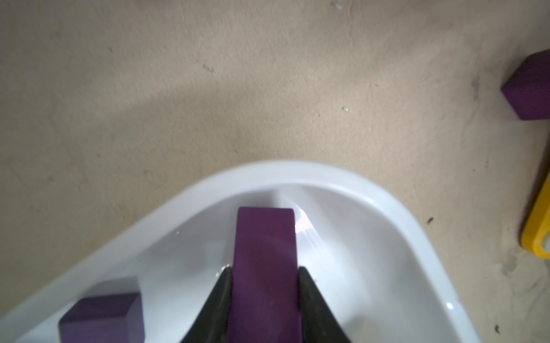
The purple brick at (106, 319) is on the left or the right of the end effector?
left
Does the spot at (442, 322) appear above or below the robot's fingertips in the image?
below
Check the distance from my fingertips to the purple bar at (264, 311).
19 millimetres
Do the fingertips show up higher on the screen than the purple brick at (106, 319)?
yes
